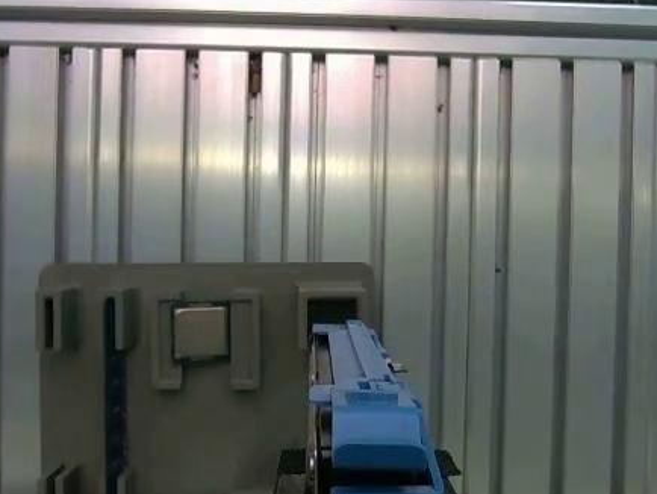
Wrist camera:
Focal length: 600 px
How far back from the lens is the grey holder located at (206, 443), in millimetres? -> The grey holder located at (206, 443) sits about 372 millimetres away.
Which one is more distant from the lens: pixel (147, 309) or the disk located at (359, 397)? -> Pixel (147, 309) is the farther one.
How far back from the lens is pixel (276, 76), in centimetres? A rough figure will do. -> Estimated at 38 centimetres.
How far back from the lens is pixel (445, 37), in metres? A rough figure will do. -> Pixel (445, 37) sits about 0.38 metres away.
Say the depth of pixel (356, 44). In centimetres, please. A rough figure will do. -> 38 centimetres, roughly.
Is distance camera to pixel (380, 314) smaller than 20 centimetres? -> No.
